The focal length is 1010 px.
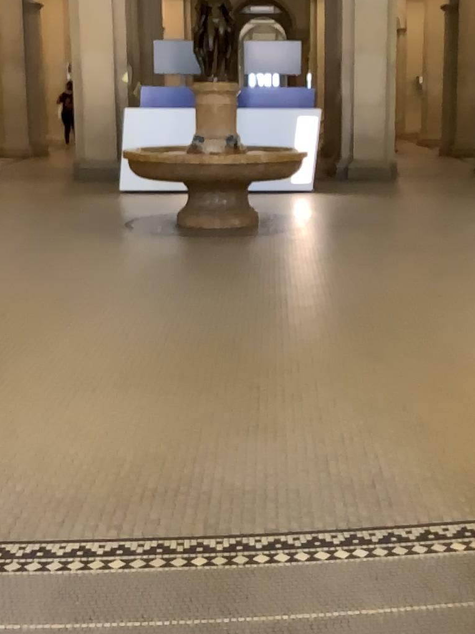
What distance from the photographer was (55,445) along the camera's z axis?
409cm

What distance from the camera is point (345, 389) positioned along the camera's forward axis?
4754 mm

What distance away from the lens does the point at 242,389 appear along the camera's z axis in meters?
4.79

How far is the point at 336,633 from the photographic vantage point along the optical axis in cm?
269

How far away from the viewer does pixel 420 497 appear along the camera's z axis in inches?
139

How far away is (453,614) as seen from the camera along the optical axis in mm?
2762

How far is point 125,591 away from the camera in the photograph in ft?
9.68

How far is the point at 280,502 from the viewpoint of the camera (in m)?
3.53

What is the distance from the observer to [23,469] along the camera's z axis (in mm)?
3856
